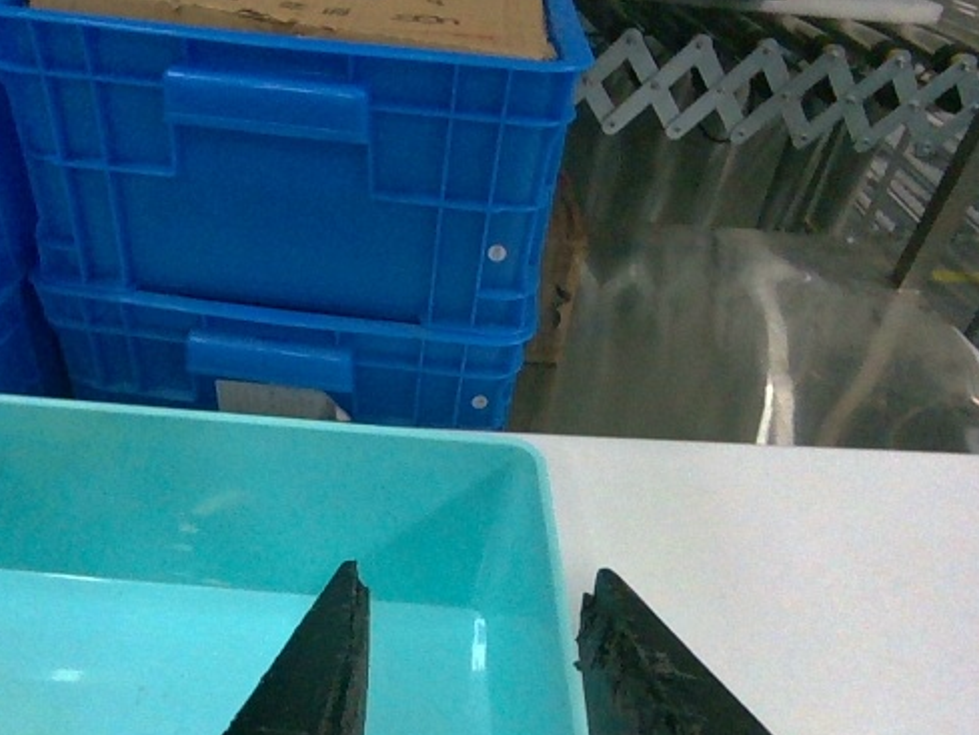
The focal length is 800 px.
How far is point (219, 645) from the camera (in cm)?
35.9
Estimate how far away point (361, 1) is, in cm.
52.0
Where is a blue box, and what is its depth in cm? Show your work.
Pixel: (137, 347)
Endpoints: (58, 337), (513, 392)
Size in pixels = sqrt((513 - 58)^2 + (392 - 337)^2) = 458 px
Real size: about 29.8 cm
Distance = focal length * real size / size in pixels = 800 * 29.8 / 458 = 52.1 cm
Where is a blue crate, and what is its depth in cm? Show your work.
Pixel: (213, 163)
Endpoints: (33, 178), (562, 140)
Size in pixels = sqrt((562 - 33)^2 + (178 - 140)^2) = 530 px
Real size: about 29.8 cm
Distance = focal length * real size / size in pixels = 800 * 29.8 / 530 = 45.0 cm
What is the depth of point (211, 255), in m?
0.47
